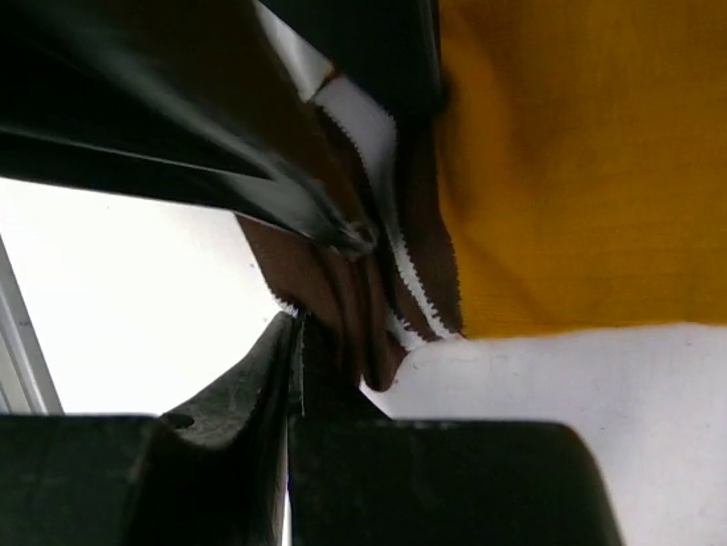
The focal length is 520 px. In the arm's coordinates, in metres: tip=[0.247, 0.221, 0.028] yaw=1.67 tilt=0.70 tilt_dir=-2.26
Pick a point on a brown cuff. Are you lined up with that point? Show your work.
Brown cuff: at (343, 296)
Spot straight below the gripper: (327, 300)
Offset right in the picture ≈ 0.014 m
Offset up in the picture ≈ 0.013 m
Picture right, in the arm's axes = (cos(yaw), sin(yaw)) = (cos(1.67), sin(1.67)) = (-0.099, 0.995)
Picture up, in the arm's axes = (-sin(yaw), cos(yaw)) = (-0.995, -0.099)
Move = offset right × picture right + offset up × picture up = 0.014 × (-0.099, 0.995) + 0.013 × (-0.995, -0.099) = (-0.014, 0.013) m
Goal = tip + move = (0.247, 0.221) + (-0.014, 0.013) = (0.233, 0.234) m
Distance to move = √((-0.014)² + 0.013²) = 0.019 m
Lined up (within 0.02 m)? 0.019 < 0.02, so yes
